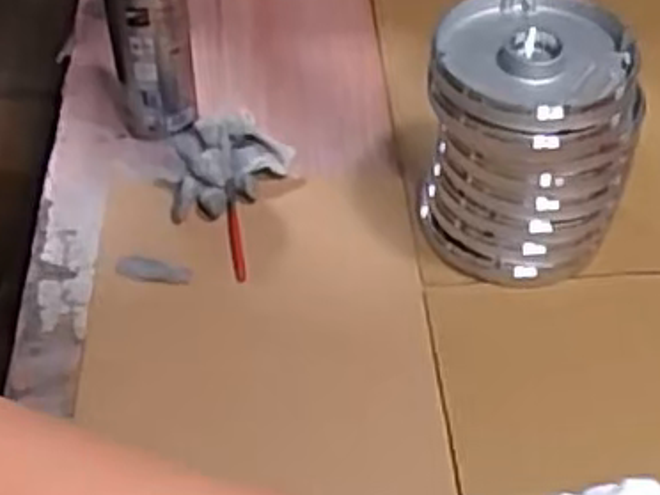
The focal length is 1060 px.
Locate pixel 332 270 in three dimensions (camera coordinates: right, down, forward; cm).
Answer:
(0.2, 1.7, 76.6)

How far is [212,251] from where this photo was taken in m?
0.79

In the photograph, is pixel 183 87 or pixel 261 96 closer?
pixel 183 87

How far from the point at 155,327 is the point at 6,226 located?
728mm

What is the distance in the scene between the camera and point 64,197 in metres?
0.83

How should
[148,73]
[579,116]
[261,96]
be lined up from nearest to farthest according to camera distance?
[579,116]
[148,73]
[261,96]

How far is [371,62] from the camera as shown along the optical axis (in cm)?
93.1

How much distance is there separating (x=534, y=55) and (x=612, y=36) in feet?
0.19

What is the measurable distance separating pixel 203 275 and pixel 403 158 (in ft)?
0.65

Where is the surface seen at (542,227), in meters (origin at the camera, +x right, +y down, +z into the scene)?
(0.145, -0.014, 0.732)

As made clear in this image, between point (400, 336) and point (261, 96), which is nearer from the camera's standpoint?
point (400, 336)

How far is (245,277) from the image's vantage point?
76.7cm

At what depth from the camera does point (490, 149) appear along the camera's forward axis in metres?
0.70

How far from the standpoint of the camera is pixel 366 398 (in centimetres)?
72.5

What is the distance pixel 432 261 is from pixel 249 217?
14.4cm

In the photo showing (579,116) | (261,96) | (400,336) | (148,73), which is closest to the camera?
(579,116)

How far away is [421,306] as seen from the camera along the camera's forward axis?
754mm

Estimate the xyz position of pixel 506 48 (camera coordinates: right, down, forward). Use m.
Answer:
(0.119, -0.134, 0.717)

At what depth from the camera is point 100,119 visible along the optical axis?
889 millimetres

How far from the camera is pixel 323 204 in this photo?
0.81 metres

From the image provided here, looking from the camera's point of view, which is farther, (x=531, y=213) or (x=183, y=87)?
(x=183, y=87)

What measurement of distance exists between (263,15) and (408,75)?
154 mm

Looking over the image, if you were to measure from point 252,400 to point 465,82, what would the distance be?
26.1cm
